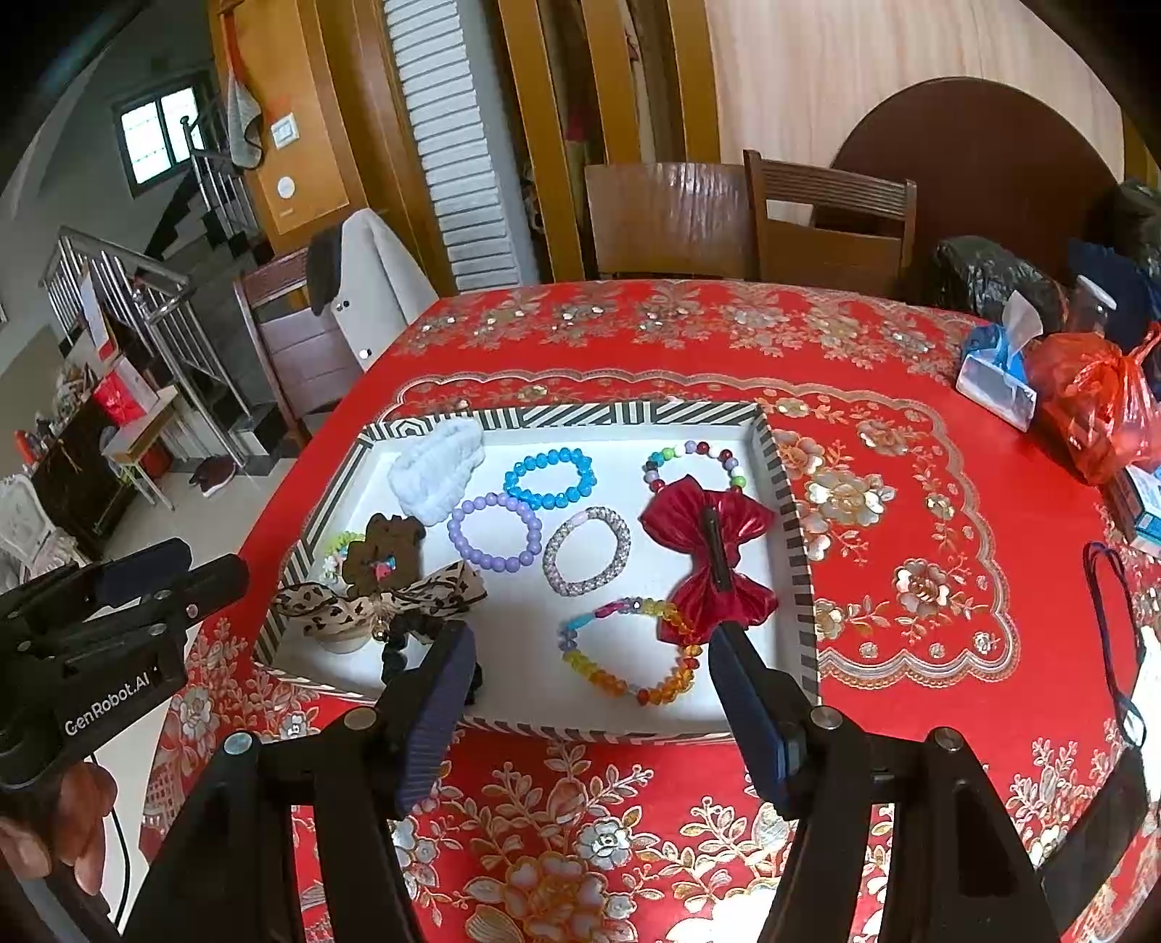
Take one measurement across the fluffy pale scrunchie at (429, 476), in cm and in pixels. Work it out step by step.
True span ≈ 4.9 cm
Edge pixels: (413, 445), (466, 487)
Apparent span = √((466 − 413)² + (487 − 445)²) = 68 px
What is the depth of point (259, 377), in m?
1.780
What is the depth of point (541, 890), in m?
0.160
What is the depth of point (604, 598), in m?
0.260
